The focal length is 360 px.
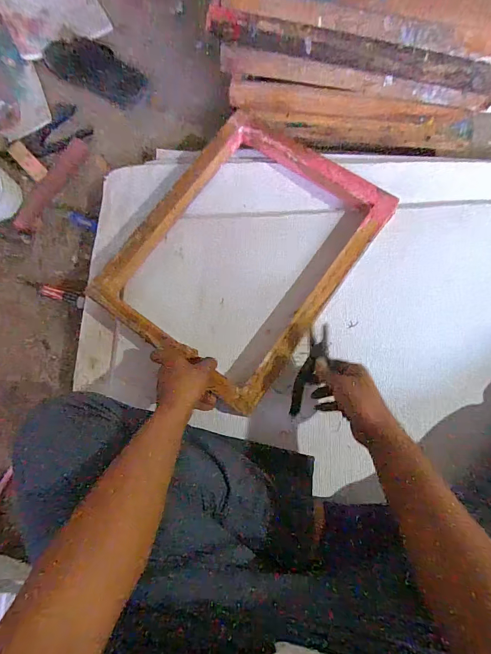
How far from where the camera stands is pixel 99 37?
825 millimetres

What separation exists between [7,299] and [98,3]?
72.5 centimetres

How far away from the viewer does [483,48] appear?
21.76 inches

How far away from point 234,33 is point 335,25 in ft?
0.540

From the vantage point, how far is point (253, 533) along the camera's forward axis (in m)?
0.435

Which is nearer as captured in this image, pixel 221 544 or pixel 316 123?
pixel 221 544

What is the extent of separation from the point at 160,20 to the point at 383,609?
1.146 meters

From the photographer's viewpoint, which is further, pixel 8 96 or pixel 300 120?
pixel 8 96

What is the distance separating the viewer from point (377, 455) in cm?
46.7

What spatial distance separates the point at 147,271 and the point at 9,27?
0.708 m

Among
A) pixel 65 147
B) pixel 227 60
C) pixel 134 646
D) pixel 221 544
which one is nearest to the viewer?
pixel 134 646

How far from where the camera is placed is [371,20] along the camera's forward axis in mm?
557

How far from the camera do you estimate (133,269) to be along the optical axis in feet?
2.160

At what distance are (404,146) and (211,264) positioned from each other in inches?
17.88

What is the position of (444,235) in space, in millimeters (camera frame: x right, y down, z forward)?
(373, -172, 676)

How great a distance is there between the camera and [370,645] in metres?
0.332

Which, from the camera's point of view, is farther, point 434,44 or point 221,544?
point 434,44

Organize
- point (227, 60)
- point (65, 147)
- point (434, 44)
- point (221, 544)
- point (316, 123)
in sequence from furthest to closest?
point (65, 147), point (316, 123), point (227, 60), point (434, 44), point (221, 544)

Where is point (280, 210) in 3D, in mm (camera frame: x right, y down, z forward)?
(67, -224, 696)

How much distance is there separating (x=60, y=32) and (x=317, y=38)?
0.620m

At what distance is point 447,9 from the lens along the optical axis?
0.526 meters

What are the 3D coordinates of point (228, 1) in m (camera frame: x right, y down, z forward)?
(-0.026, -0.515, 0.570)

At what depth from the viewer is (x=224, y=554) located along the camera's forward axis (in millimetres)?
406
